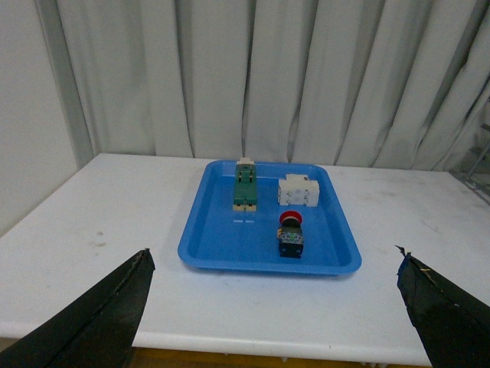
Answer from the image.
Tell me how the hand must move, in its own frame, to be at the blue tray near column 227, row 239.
In gripper coordinates, the offset from the fingertips to the blue tray near column 227, row 239 is 4 centimetres left, 25 centimetres down and 31 centimetres forward.
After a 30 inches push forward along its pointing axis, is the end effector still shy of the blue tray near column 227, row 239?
no
